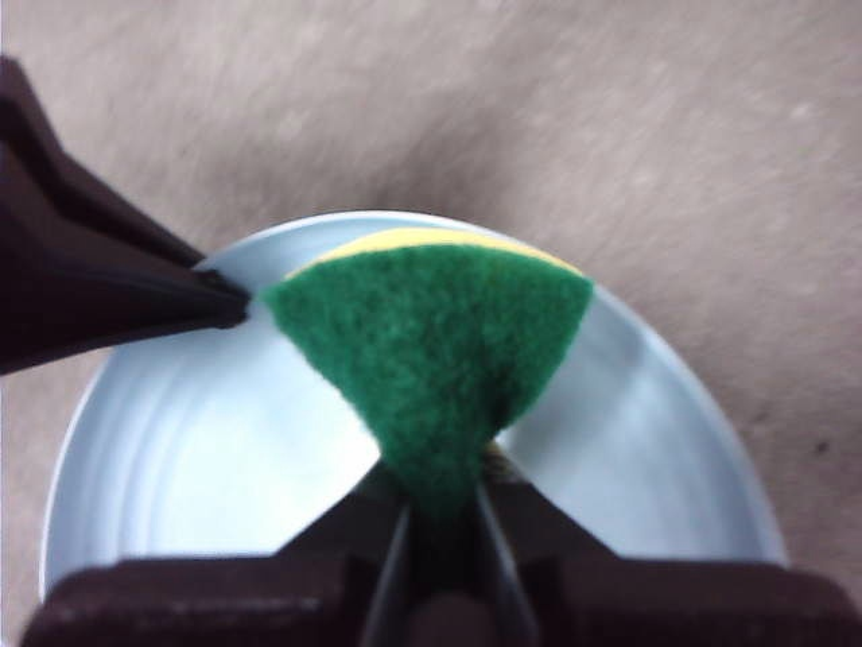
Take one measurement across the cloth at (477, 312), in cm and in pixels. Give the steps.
True span ≈ 4.8 cm
Endpoints: (353, 407), (552, 257)
Span in the image = √((552 - 353)² + (407 - 257)²) = 249 px
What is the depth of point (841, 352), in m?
0.254
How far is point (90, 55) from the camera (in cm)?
41.4
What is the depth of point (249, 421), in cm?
23.6
